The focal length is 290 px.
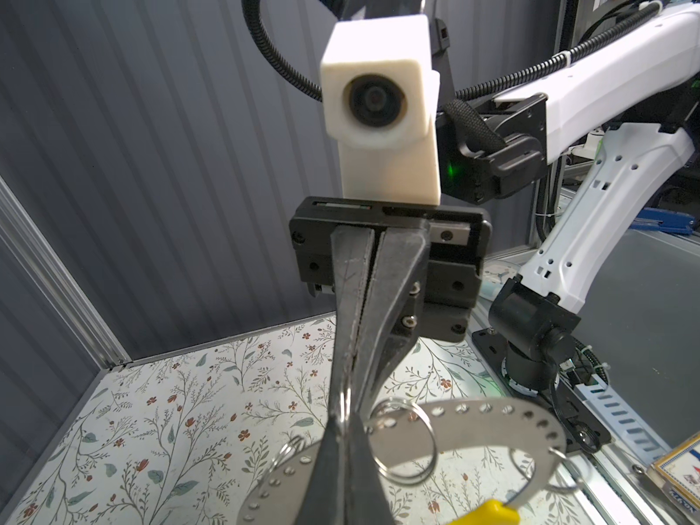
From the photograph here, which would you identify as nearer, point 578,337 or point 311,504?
point 311,504

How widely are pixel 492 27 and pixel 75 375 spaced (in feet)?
3.233

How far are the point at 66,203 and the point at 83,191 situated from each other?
0.038m

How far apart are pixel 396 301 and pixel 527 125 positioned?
0.189 metres

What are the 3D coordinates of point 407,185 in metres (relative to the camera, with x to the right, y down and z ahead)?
(0.028, -0.036, 0.148)

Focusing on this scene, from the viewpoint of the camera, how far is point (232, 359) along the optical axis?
57.2cm

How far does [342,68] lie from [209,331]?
69.9 cm

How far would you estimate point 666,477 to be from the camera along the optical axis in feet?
0.994

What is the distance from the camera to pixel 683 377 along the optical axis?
15.98 inches

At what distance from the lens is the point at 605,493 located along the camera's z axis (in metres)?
0.319

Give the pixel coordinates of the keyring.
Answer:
(435, 448)

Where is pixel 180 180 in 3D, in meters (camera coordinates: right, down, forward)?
(-0.306, -0.138, 0.524)

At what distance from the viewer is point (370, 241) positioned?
138 mm

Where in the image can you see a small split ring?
[404, 440]

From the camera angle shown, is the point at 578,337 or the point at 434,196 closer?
the point at 434,196

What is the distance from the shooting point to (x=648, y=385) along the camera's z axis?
1.328 ft

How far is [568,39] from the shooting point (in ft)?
1.694

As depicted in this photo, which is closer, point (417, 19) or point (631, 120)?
point (417, 19)

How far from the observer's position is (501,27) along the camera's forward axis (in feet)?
1.658
